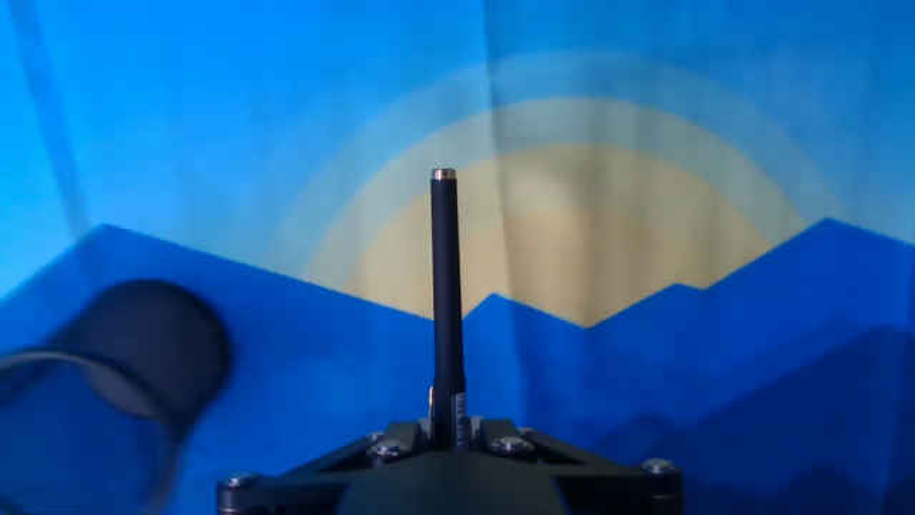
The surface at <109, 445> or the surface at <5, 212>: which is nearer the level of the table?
the surface at <5, 212>

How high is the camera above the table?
~33.8 centimetres

